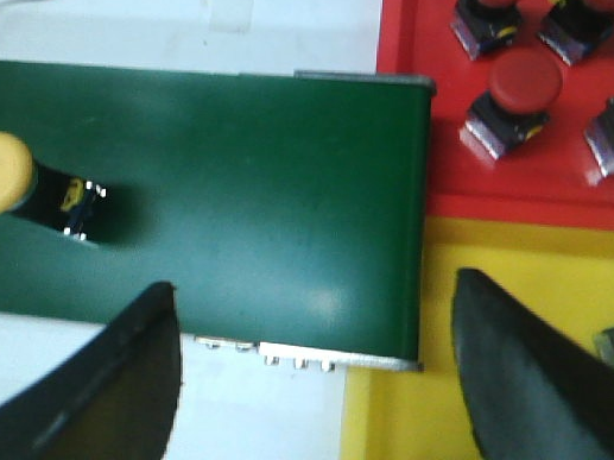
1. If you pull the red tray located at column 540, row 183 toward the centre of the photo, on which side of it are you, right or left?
left
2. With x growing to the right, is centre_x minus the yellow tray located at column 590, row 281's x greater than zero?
no
